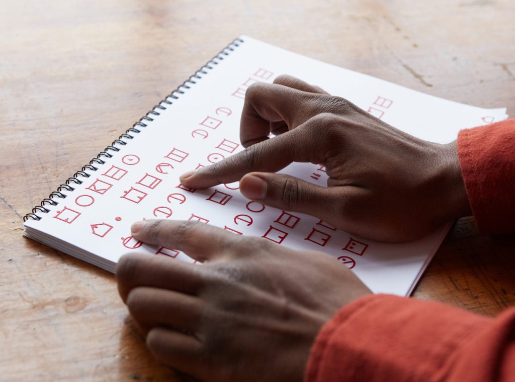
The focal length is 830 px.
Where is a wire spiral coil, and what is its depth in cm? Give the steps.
Pixel: (126, 134)
Edges: (23, 219), (241, 39)
Span in the image = sqrt((241 - 23)**2 + (219 - 39)**2) = 283 px
Physical span ~ 18.5 cm
Distance = focal length * physical span / span in the image = 830 * 18.5 / 283 = 54.3 cm
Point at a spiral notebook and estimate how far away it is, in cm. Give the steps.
Pixel: (211, 140)
Edges: (24, 219), (503, 115)
Span in the image = sqrt((503 - 24)**2 + (219 - 115)**2) = 490 px
Physical span ~ 30.0 cm
Distance = focal length * physical span / span in the image = 830 * 30.0 / 490 = 50.8 cm
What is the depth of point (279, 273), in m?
0.422
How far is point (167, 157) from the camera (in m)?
0.522
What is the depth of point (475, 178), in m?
0.478
